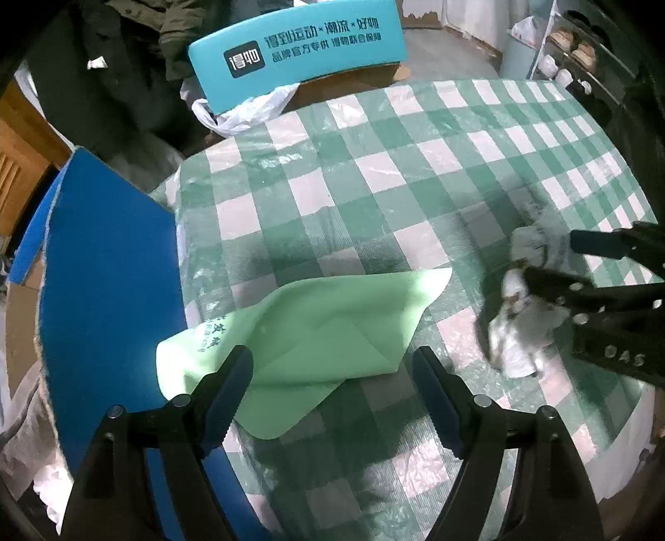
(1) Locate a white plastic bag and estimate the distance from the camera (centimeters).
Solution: (x=245, y=108), 30.5 centimeters
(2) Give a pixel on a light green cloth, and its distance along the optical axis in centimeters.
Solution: (x=315, y=328), 15.1 centimeters
